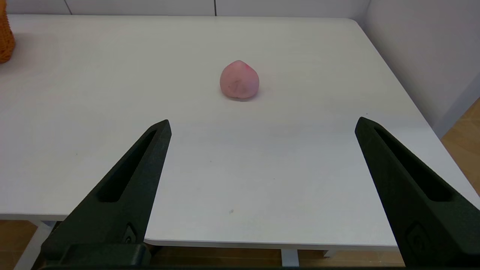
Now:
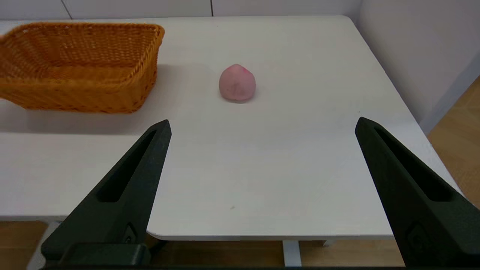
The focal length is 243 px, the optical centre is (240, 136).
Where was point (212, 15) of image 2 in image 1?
[215, 15]
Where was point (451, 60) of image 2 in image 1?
[469, 60]
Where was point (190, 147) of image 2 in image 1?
[187, 145]
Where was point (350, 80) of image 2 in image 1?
[358, 81]
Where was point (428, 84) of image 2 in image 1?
[442, 86]
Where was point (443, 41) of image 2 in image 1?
[459, 41]
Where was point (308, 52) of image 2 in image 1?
[314, 53]
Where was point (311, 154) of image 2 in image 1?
[317, 156]
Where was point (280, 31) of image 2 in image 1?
[285, 32]
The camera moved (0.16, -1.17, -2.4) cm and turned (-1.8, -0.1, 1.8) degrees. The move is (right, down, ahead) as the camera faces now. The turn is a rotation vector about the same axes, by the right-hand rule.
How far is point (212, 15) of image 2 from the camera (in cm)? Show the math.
Match in image 1: (215, 15)
Lens distortion: small
Corrected for the turn = (215, 15) rotated by (1.8, 0.1, -1.8) degrees = (211, 6)
Disparity in y = 6 - 15 = -9 px, too small to triangulate
Depth ≈ 64.3 cm
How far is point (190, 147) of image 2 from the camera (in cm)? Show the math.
Match in image 1: (187, 145)
Lens distortion: small
Corrected for the turn = (187, 145) rotated by (1.8, 0.1, -1.8) degrees = (188, 139)
Disparity in y = 139 - 147 = -8 px, too small to triangulate
Depth ≈ 35.1 cm
